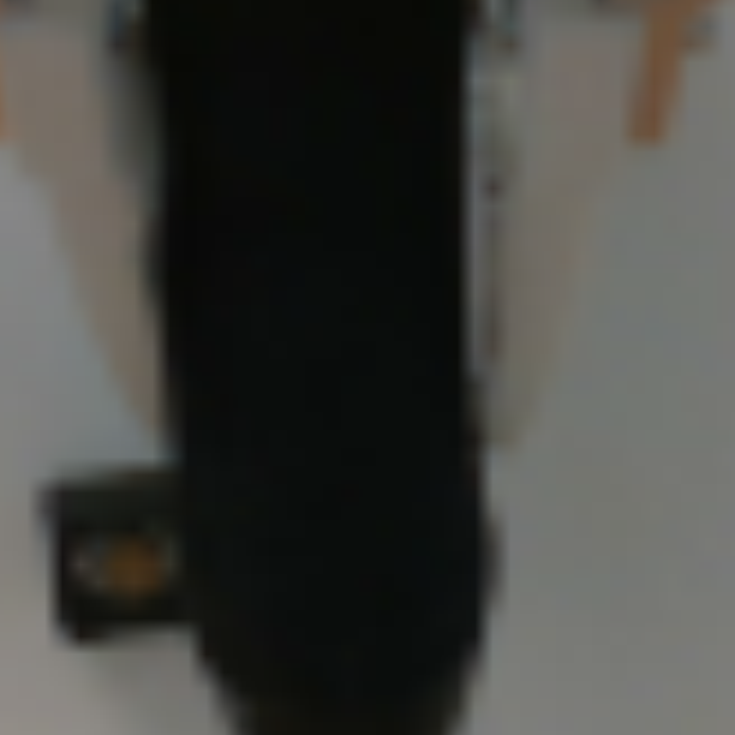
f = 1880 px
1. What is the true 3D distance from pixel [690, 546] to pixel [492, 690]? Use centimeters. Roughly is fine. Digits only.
3
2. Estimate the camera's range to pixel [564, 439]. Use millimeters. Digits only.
254
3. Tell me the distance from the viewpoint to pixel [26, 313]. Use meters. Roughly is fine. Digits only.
0.23
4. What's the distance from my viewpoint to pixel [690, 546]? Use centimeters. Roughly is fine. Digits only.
27
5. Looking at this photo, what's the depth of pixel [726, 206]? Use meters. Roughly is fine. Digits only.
0.25
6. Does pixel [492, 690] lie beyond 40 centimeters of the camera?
No
